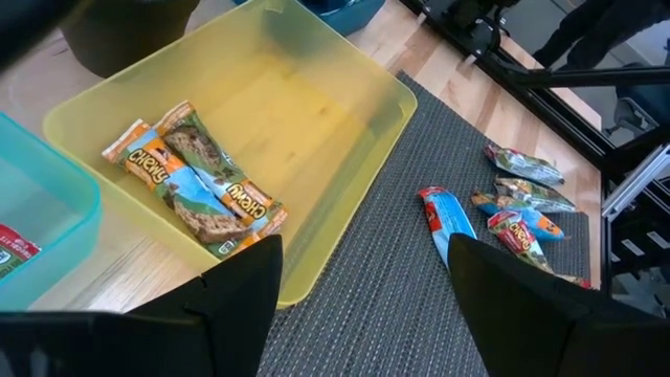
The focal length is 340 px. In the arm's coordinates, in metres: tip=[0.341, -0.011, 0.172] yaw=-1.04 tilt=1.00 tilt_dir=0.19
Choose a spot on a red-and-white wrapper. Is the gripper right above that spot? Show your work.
Red-and-white wrapper: pixel (16, 251)
Going straight down, the gripper lands at: (240, 337)
Gap right in the picture ~ -0.143 m
Gap up in the picture ~ 0.037 m
Picture right, in the arm's axes = (cos(yaw), sin(yaw)) = (cos(-1.04), sin(-1.04)) = (0.506, -0.862)
Picture up, in the arm's axes = (-sin(yaw), cos(yaw)) = (0.862, 0.506)
Move = gap right * picture right + gap up * picture up = -0.143 * (0.506, -0.862) + 0.037 * (0.862, 0.506) = (-0.040, 0.142) m
Goal = tip + move = (0.341, -0.011) + (-0.040, 0.142) = (0.301, 0.131) m
Length of the move = sqrt((-0.040)**2 + 0.142**2) = 0.148 m
Lined up (within 0.02 m)? 0.148 >= 0.02, so no
